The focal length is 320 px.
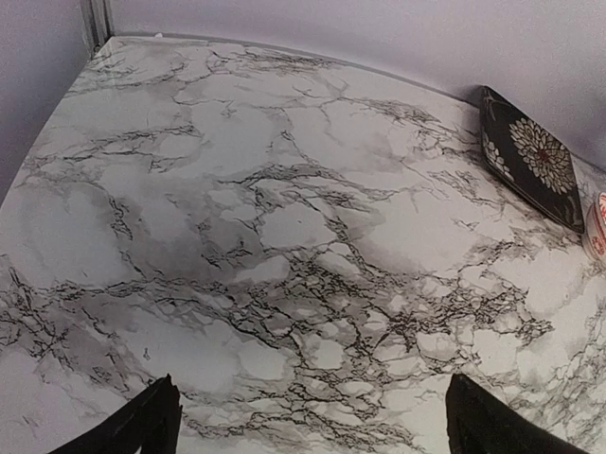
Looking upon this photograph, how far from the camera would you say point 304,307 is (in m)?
0.219

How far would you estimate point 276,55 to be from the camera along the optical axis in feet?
1.127

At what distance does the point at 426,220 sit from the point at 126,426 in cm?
27.3

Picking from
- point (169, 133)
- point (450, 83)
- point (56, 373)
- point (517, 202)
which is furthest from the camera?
point (450, 83)

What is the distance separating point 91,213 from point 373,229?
229mm

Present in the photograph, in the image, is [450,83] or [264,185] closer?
[264,185]

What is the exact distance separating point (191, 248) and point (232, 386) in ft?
0.328

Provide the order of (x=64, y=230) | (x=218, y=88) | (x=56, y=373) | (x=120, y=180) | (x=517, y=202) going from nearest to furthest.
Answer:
(x=56, y=373) → (x=64, y=230) → (x=120, y=180) → (x=218, y=88) → (x=517, y=202)

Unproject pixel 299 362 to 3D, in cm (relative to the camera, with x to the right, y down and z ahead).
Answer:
(-0.6, 8.6, 20.1)

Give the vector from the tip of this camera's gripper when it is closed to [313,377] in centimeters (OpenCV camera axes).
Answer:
(0.2, 4.3, 10.5)

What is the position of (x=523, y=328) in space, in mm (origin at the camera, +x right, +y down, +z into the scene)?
(208, 93, 253)

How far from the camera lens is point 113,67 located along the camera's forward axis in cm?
28.3

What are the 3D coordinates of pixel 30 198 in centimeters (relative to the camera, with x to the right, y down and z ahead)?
(-23.7, -3.0, 20.0)

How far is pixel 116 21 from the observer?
32.0cm

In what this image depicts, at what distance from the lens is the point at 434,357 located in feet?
0.727

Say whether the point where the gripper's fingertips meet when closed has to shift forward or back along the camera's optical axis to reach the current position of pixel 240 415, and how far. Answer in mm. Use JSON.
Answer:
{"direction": "forward", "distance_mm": 83}

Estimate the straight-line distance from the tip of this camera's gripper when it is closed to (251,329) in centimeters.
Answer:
11.8

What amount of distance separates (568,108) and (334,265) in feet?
1.714

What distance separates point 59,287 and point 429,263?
29.4 centimetres

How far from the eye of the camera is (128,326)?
18.3 centimetres

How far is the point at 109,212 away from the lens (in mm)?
214

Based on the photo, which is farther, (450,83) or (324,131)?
(450,83)

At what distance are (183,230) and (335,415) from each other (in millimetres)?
169

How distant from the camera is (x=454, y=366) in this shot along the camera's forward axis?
8.74 inches

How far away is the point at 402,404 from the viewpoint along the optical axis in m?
0.201

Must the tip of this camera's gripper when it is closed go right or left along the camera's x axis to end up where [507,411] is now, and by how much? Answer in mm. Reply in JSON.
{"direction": "right", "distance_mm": 51}
